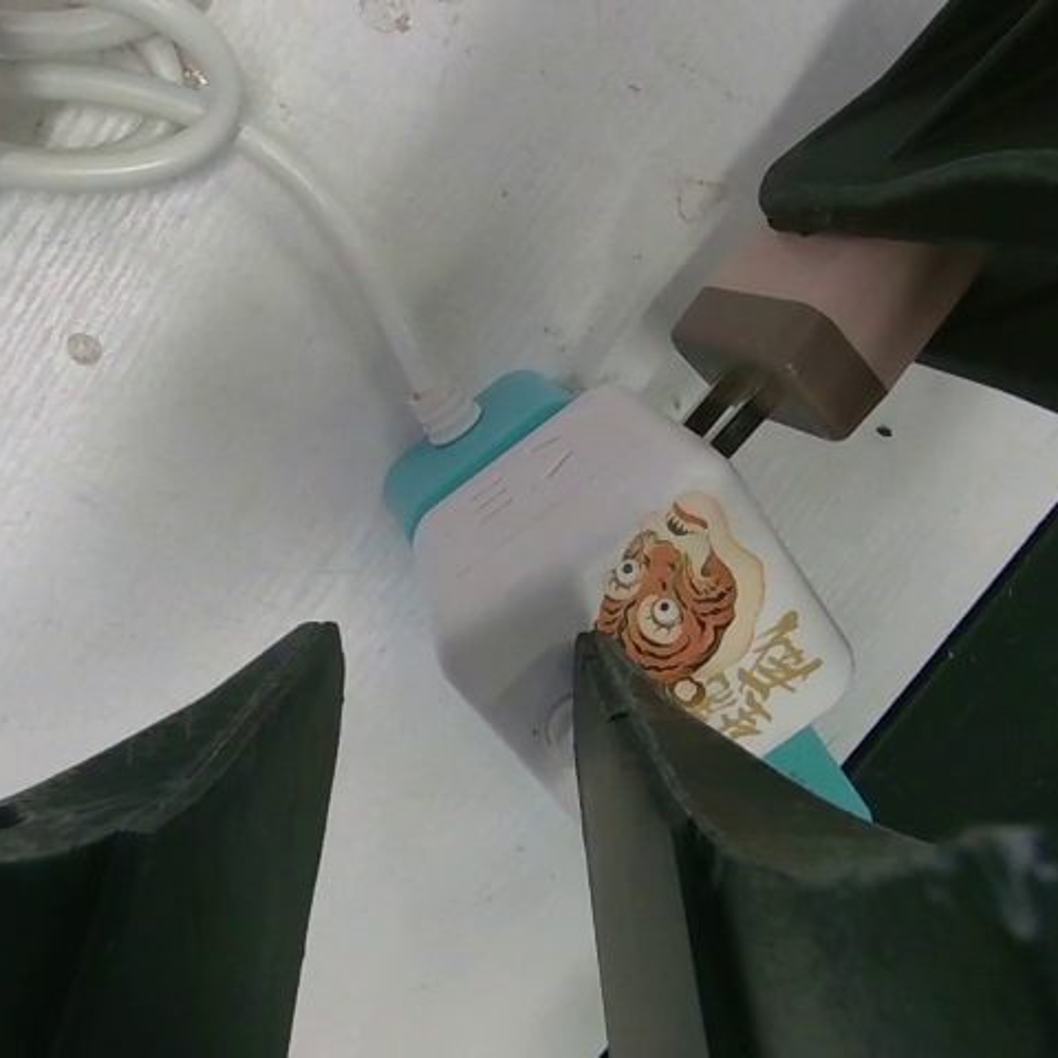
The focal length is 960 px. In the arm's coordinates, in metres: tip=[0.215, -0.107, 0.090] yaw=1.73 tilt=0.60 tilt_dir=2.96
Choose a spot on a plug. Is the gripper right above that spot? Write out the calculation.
Plug: at (814, 333)
Spot straight below the gripper: (451, 643)
Offset right in the picture ≈ 0.067 m
Offset up in the picture ≈ 0.045 m
Picture right, in the arm's axes = (cos(yaw), sin(yaw)) = (cos(1.73), sin(1.73)) = (-0.159, 0.987)
Picture up, in the arm's axes = (-sin(yaw), cos(yaw)) = (-0.987, -0.159)
Move = offset right × picture right + offset up × picture up = 0.067 × (-0.159, 0.987) + 0.045 × (-0.987, -0.159) = (-0.055, 0.059) m
Target = tip + move = (0.215, -0.107) + (-0.055, 0.059) = (0.160, -0.048) m
Distance to move = √((-0.055)² + 0.059²) = 0.081 m
Lined up (within 0.02 m)? 0.081 ≥ 0.02, so no
